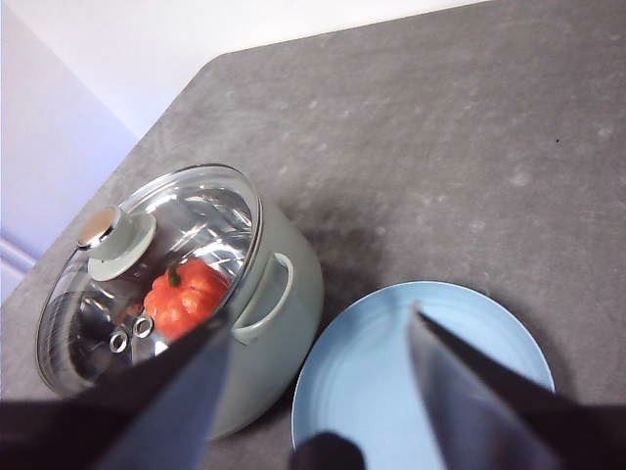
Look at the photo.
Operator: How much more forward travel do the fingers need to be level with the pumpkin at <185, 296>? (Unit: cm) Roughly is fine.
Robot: 24cm.
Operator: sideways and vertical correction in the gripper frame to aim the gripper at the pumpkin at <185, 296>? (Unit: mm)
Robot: Left 122mm, down 125mm.
